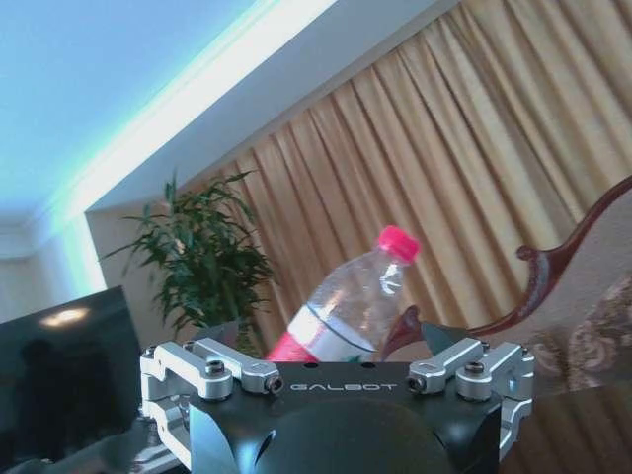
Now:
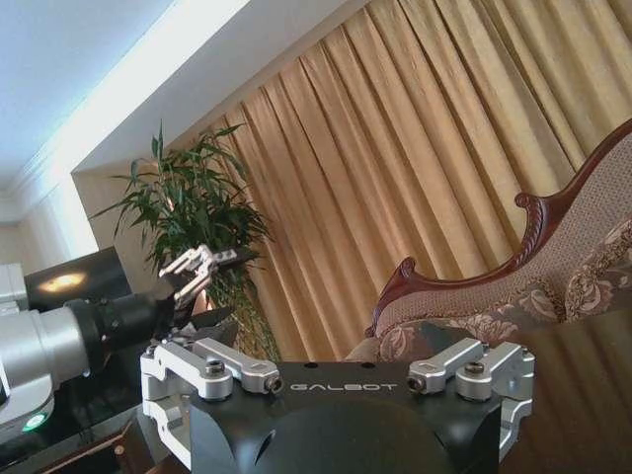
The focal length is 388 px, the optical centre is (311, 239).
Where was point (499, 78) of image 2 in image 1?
[499, 134]
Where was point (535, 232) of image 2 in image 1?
[537, 285]
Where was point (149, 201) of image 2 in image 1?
[159, 243]
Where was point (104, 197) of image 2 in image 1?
[115, 237]
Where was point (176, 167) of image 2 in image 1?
[186, 210]
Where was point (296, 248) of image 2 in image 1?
[301, 291]
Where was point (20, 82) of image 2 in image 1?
[46, 129]
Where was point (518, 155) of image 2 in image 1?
[519, 207]
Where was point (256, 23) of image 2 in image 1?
[269, 80]
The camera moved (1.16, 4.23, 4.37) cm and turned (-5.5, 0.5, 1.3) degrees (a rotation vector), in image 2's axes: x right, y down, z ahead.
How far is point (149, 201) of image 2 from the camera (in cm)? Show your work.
Same point in image 1: (159, 243)
Lens distortion: small
With the camera's turn undone = (159, 243) rotated by (5.5, -0.5, -1.3) degrees = (154, 209)
Parallax in y = 209 - 201 = 8 px, too small to triangulate
Estimated depth: about 214.6 cm
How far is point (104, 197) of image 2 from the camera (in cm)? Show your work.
Same point in image 1: (115, 237)
Lens distortion: small
With the camera's turn undone = (115, 237) rotated by (5.5, -0.5, -1.3) degrees = (109, 204)
Parallax in y = 204 - 197 = 7 px, too small to triangulate
Estimated depth: about 270.4 cm
